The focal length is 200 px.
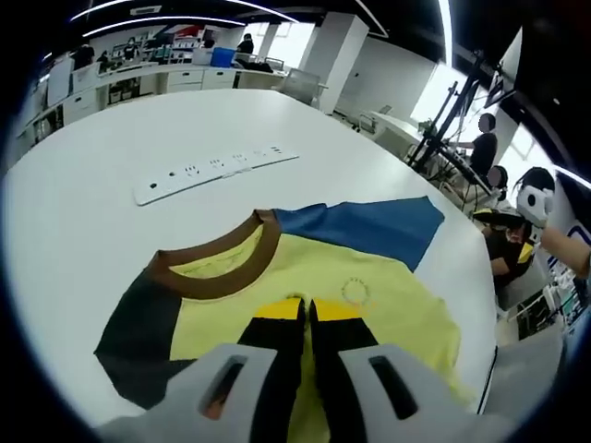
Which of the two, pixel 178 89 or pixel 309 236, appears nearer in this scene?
pixel 309 236

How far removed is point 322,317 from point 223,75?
2.349m

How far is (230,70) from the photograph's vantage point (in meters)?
1.581

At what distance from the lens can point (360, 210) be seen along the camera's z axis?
0.284m

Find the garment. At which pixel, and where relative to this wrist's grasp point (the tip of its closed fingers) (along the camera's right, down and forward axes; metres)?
(305,277), offset (0.003, 0.007, 0.055)

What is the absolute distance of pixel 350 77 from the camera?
381.3 cm

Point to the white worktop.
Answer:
(111, 194)

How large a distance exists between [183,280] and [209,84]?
220.1 centimetres

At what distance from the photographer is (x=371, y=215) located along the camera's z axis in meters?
0.291

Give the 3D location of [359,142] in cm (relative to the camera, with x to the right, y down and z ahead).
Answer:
(17.9, -24.0, 58.0)

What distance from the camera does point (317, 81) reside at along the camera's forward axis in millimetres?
2172

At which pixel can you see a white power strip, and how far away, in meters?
[214, 170], 0.255 meters

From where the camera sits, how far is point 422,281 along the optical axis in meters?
0.230

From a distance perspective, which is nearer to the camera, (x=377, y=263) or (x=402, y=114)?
(x=377, y=263)

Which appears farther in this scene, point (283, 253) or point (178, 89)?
point (178, 89)

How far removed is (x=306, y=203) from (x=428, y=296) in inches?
8.11

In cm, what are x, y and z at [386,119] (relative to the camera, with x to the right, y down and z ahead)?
(90.2, -106.8, 181.1)

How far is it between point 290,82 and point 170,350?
2.847 metres

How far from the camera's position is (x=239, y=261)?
16.6cm

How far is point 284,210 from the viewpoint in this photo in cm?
23.0
